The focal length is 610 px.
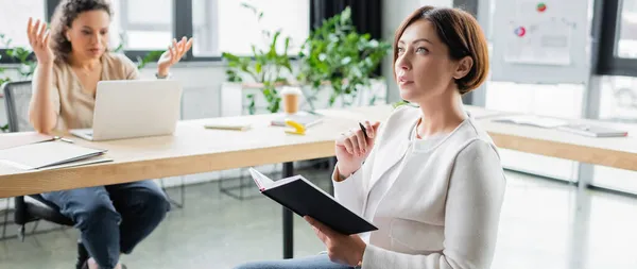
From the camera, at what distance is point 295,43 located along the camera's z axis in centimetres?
492

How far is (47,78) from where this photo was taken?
6.91 feet

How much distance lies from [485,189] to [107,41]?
183 centimetres

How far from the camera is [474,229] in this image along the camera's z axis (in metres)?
1.07

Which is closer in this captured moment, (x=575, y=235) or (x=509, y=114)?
(x=509, y=114)

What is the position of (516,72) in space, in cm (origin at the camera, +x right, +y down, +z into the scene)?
(149, -46, 462)

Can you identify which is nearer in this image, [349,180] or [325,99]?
[349,180]

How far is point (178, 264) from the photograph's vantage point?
9.12 ft

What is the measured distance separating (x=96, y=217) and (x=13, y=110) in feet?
2.11

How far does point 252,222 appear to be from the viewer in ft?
11.4

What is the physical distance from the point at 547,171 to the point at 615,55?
1.01 metres

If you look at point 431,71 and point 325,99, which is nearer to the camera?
point 431,71

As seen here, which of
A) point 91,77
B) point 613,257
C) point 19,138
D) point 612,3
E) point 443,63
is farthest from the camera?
point 612,3

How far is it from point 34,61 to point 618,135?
3076 millimetres

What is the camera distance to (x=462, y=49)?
1.21m

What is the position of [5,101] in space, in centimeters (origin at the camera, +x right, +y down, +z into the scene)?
(-114, -12, 223)

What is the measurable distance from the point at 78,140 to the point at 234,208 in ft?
6.29

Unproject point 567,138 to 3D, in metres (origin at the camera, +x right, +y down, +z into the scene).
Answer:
(0.83, 0.01, 2.04)

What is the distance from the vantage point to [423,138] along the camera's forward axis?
4.30 feet

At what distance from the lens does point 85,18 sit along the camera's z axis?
90.0 inches

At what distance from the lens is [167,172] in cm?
170

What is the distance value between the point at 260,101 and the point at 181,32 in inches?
29.1

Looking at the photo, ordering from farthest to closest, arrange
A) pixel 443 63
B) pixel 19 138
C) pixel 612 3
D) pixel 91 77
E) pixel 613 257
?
pixel 612 3 → pixel 613 257 → pixel 91 77 → pixel 19 138 → pixel 443 63
